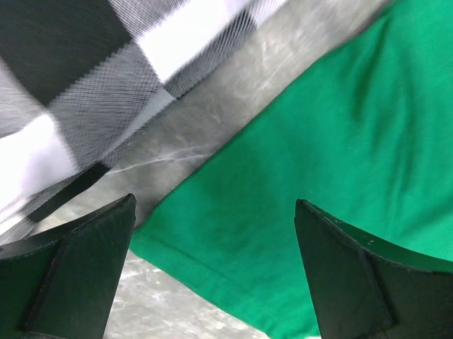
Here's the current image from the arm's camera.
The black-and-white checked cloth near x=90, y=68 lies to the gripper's left.
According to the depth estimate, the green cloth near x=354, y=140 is fifteen centimetres from the camera.
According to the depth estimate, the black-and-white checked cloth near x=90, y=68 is eight centimetres from the camera.
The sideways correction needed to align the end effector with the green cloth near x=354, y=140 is eight centimetres to the right.
